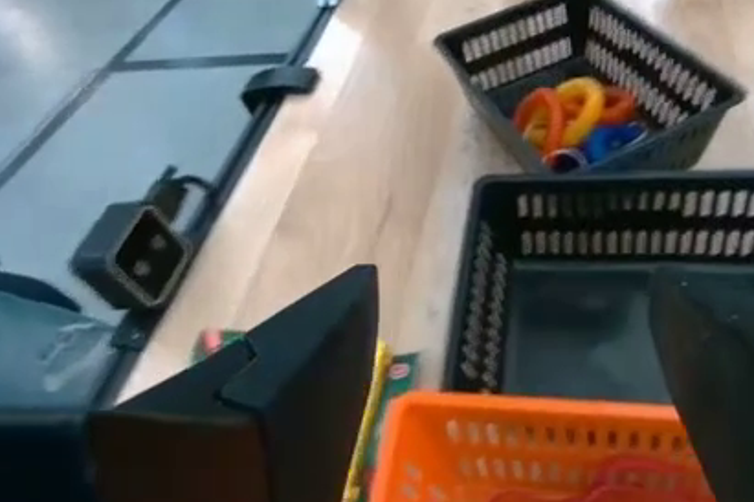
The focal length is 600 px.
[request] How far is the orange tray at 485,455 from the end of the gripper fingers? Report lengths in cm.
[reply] 14.3
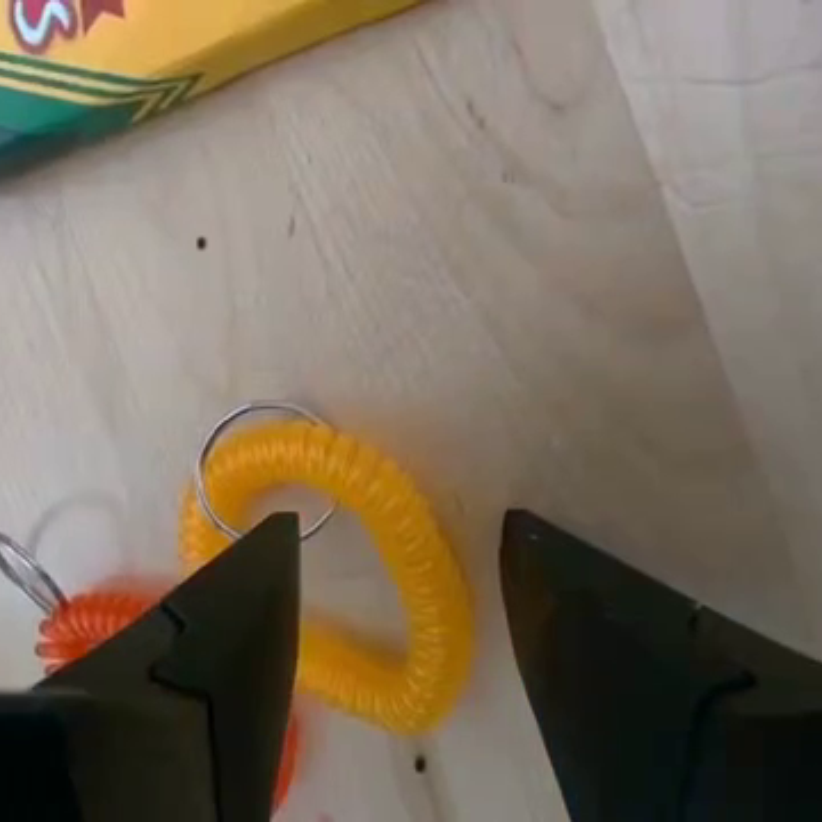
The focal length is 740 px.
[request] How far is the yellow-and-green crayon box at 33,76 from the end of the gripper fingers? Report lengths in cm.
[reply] 9.2
